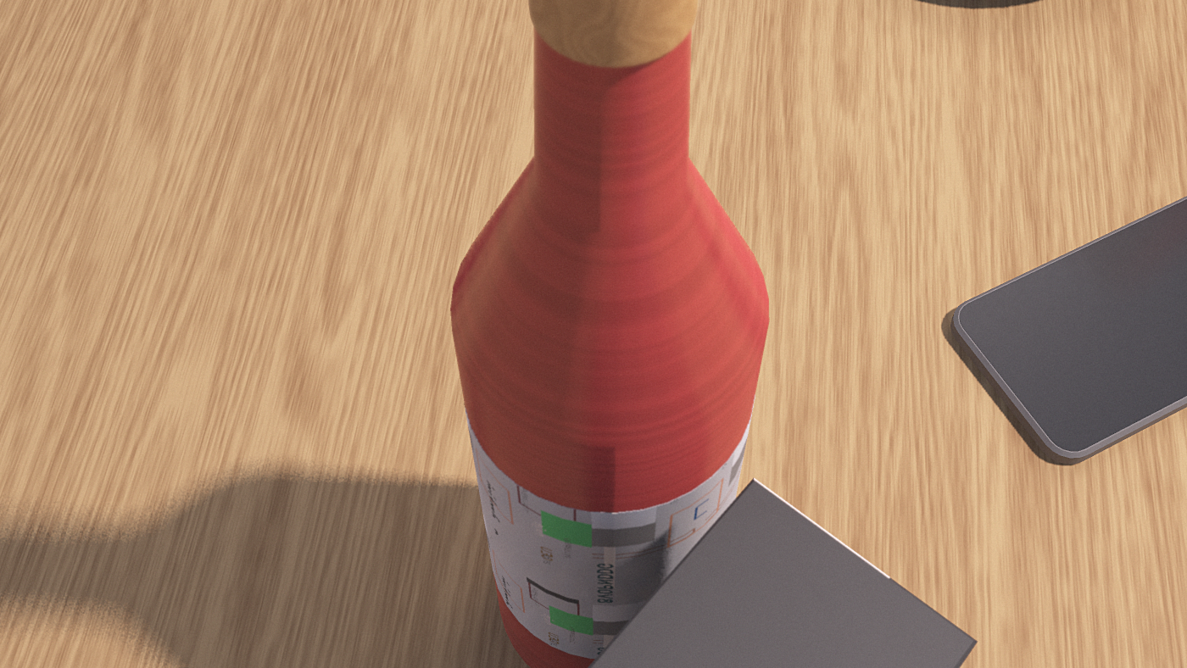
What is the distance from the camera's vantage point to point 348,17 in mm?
636

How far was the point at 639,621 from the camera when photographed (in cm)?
31.3

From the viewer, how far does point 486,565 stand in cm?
49.5

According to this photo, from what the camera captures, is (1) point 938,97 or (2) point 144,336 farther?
(1) point 938,97

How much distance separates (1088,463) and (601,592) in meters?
0.223

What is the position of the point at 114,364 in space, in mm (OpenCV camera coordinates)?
(-186, 12, 539)

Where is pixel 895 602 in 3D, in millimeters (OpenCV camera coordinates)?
(69, 61, 315)

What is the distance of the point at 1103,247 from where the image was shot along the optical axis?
1.826ft

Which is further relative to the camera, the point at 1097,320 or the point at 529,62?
the point at 529,62

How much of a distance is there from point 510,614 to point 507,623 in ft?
0.065

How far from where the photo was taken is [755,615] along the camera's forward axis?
314 millimetres

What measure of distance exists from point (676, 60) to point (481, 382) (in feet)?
0.332

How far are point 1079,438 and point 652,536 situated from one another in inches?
8.84

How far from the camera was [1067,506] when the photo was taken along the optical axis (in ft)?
1.660

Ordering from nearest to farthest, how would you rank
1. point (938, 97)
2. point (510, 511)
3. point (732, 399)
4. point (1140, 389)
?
point (732, 399)
point (510, 511)
point (1140, 389)
point (938, 97)

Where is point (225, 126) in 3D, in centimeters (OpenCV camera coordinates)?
(-15.9, -9.0, 60.2)

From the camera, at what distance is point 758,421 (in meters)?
0.525

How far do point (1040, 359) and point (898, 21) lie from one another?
18.7 cm

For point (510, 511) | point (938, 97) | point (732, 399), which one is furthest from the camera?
point (938, 97)

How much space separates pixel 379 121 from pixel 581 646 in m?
0.272

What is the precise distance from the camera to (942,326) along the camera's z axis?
54.7 centimetres

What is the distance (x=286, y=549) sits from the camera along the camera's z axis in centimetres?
49.8
